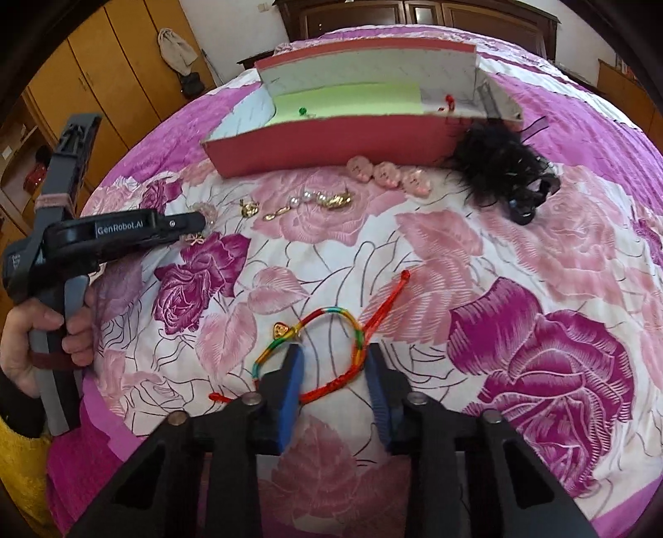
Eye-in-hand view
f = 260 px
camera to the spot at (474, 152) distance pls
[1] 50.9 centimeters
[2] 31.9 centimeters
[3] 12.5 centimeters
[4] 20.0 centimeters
3
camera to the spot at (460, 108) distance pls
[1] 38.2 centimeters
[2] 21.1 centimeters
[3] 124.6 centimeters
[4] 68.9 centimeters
2
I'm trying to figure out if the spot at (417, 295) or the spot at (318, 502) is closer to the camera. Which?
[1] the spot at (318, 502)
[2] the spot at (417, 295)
1
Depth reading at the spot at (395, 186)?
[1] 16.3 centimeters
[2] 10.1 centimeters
1
